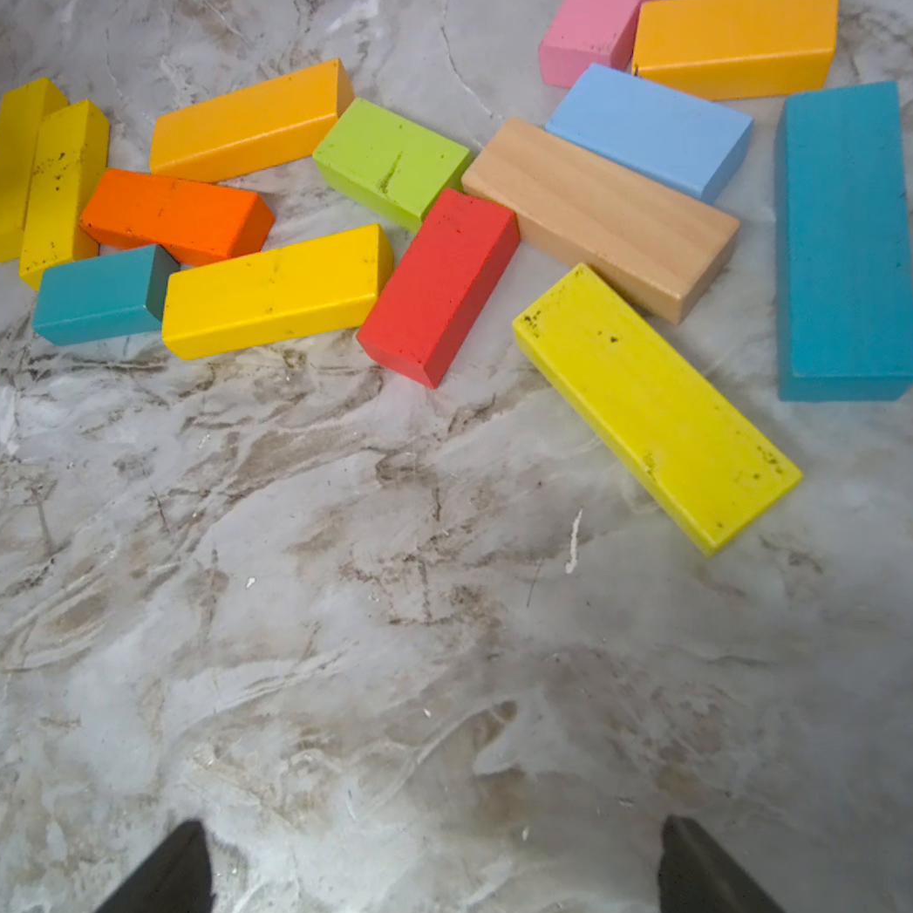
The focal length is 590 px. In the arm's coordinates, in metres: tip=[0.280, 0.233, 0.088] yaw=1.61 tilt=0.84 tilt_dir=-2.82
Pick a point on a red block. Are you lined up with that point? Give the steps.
Red block: at (441, 286)
Where the gripper would land if it went straight down: (520, 805)
Error right in the picture ≈ -0.017 m
Error up in the picture ≈ 0.150 m
Picture right, in the arm's axes = (cos(yaw), sin(yaw)) = (cos(1.61), sin(1.61)) = (-0.039, 0.999)
Picture up, in the arm's axes = (-sin(yaw), cos(yaw)) = (-0.999, -0.039)
Move = error right · picture right + error up · picture up = -0.017 · (-0.039, 0.999) + 0.150 · (-0.999, -0.039) = (-0.149, -0.023) m
Goal = tip + move = (0.280, 0.233) + (-0.149, -0.023) = (0.131, 0.210) m
Length of the move = √((-0.149)² + (-0.023)²) = 0.151 m
Lined up (within 0.02 m)? 0.151 ≥ 0.02, so no
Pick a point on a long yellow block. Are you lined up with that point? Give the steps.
Long yellow block: at (703, 460)
Where the gripper would land if it went straight down: (520, 805)
Error right in the picture ≈ 0.055 m
Error up in the picture ≈ 0.083 m
Picture right, in the arm's axes = (cos(yaw), sin(yaw)) = (cos(1.61), sin(1.61)) = (-0.039, 0.999)
Picture up, in the arm's axes = (-sin(yaw), cos(yaw)) = (-0.999, -0.039)
Move = error right · picture right + error up · picture up = 0.055 · (-0.039, 0.999) + 0.083 · (-0.999, -0.039) = (-0.085, 0.052) m
Goal = tip + move = (0.280, 0.233) + (-0.085, 0.052) = (0.195, 0.285) m
Length of the move = √((-0.085)² + 0.052²) = 0.100 m
Lined up (within 0.02 m)? 0.100 ≥ 0.02, so no
